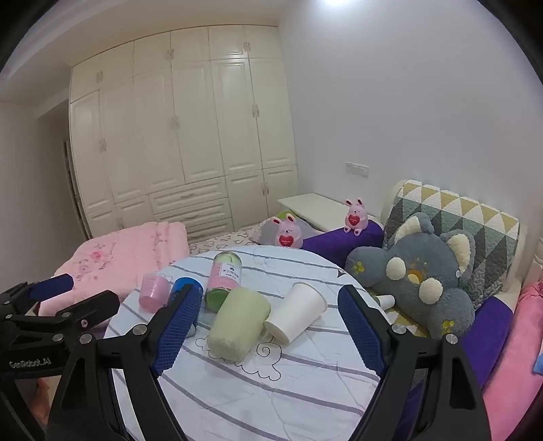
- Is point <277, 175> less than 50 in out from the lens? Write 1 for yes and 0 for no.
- 0
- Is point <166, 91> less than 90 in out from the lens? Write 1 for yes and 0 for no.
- 1
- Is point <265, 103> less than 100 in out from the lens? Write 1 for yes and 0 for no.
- 1
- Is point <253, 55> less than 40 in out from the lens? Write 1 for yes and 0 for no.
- 0
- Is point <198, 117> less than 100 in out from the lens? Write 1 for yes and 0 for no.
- 1
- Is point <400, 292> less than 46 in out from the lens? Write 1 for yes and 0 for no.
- 1
